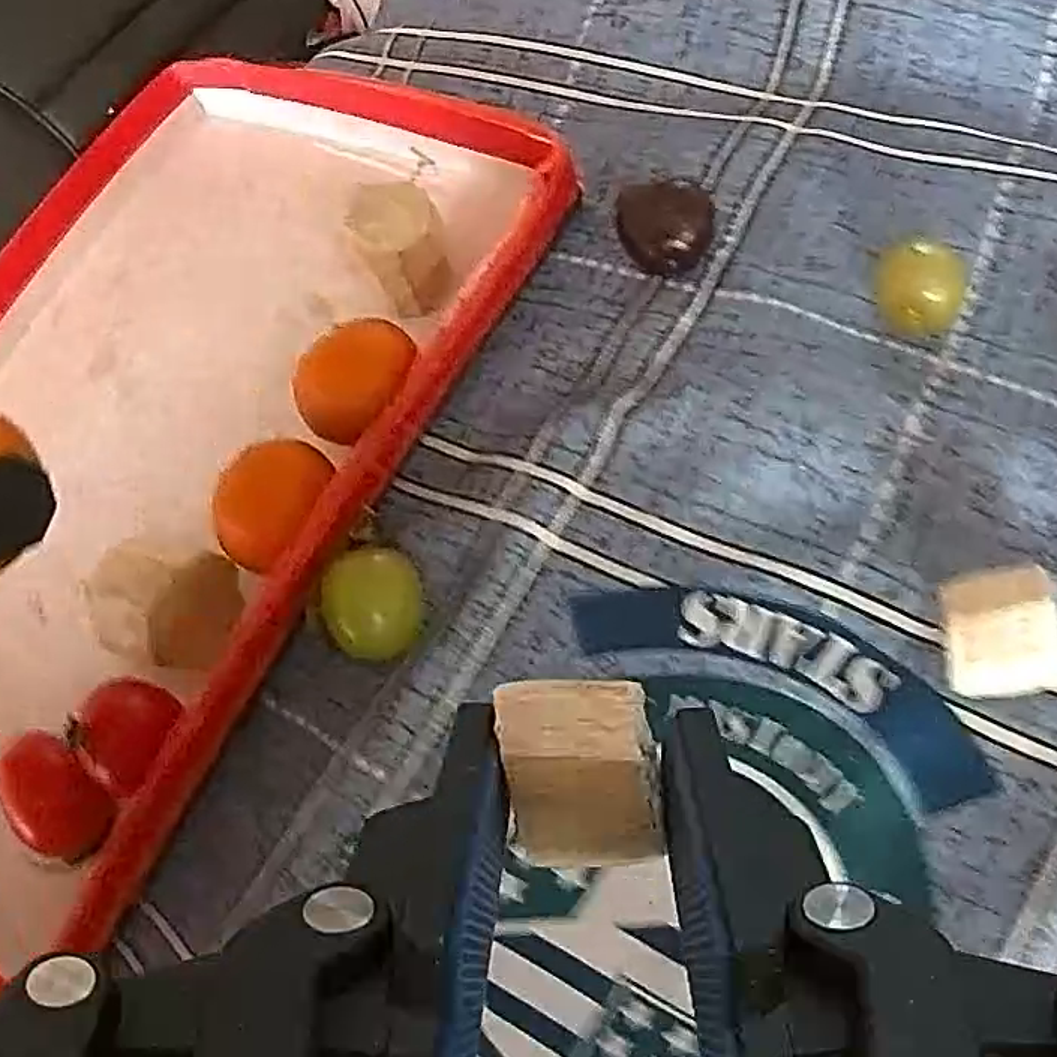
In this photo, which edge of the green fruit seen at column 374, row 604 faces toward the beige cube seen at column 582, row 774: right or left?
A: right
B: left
A
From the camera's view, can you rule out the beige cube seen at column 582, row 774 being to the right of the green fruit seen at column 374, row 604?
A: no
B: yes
A
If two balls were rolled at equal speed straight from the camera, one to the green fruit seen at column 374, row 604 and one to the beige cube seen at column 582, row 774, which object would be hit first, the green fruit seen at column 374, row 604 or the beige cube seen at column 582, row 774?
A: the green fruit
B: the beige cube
B
